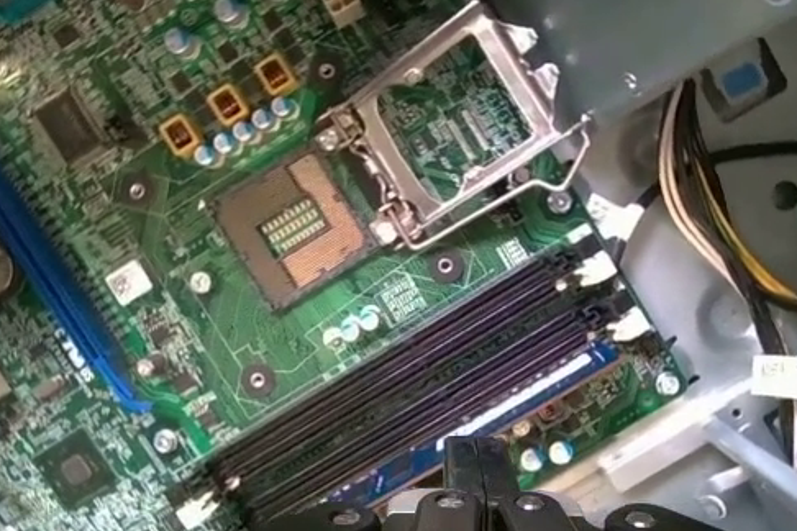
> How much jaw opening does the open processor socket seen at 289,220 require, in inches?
1.5 inches
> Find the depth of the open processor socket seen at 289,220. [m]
0.215 meters
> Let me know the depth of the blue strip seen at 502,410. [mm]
194 millimeters
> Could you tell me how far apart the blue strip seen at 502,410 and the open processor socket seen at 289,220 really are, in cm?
9.3 centimeters
